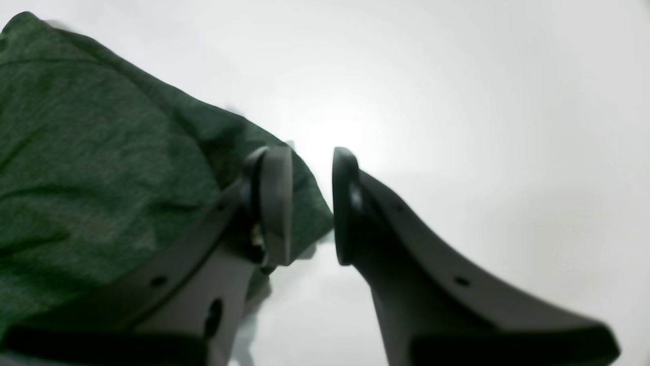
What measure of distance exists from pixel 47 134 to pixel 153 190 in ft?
0.210

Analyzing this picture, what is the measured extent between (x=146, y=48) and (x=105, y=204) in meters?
0.095

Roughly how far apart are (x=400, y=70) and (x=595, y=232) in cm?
21.4

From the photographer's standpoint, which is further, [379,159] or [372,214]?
[379,159]

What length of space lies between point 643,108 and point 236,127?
0.983ft

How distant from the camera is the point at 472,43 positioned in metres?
0.181

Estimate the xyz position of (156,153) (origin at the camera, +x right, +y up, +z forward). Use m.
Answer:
(-0.100, 0.018, 0.166)

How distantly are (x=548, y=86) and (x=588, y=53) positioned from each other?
3.6 centimetres

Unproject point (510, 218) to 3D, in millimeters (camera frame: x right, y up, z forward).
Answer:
(144, -27, 214)

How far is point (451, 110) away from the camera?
0.621 ft

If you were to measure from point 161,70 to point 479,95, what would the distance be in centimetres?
20.3

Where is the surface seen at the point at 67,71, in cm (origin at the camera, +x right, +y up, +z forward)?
(-14.2, 6.2, 15.2)

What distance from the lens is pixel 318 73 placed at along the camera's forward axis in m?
0.173

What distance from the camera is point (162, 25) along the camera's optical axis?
0.514ft

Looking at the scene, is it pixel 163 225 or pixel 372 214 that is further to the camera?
pixel 163 225

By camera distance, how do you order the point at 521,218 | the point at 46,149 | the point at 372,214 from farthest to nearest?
the point at 521,218
the point at 46,149
the point at 372,214

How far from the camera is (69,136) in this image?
159mm

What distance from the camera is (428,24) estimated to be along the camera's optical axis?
17.5 centimetres

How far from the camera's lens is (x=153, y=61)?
160mm

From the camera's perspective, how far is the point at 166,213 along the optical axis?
17.4 centimetres

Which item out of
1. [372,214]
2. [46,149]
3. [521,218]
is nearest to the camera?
[372,214]

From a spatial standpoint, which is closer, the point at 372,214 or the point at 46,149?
the point at 372,214

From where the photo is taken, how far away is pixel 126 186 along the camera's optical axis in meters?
0.167
